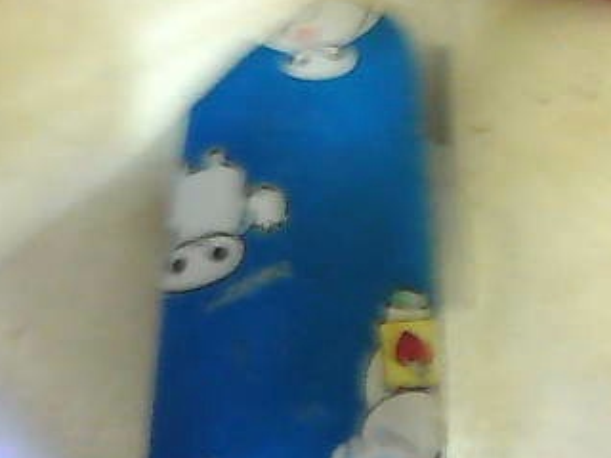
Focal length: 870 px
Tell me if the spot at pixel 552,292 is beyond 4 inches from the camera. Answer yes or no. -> Yes.
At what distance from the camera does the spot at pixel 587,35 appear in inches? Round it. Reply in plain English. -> 9 inches from the camera.
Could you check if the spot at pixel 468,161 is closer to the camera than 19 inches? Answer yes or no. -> Yes.
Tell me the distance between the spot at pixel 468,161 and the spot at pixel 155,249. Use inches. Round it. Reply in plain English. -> 3 inches
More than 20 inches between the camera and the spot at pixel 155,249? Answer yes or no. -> No.
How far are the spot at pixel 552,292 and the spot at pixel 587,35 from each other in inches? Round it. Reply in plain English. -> Straight line: 3 inches.
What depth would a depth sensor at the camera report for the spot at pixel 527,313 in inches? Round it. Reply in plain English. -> 9 inches.
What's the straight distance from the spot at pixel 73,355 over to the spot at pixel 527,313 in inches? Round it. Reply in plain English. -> Approximately 5 inches.
